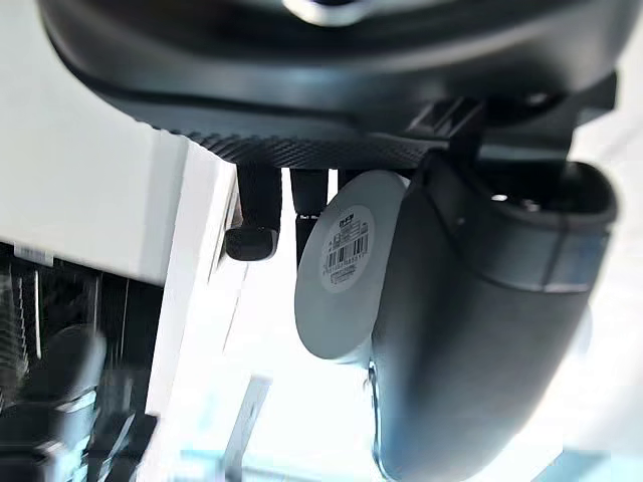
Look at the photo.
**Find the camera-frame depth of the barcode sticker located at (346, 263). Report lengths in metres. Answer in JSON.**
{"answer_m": 0.097}

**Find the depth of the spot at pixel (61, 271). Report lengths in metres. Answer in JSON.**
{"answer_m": 0.481}

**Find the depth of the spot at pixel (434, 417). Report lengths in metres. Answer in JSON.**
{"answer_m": 0.055}

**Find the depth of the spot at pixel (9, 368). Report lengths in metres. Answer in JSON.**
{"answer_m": 0.565}

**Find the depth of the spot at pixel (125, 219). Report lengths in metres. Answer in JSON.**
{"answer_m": 0.441}

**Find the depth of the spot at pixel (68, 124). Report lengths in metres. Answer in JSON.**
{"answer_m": 0.386}

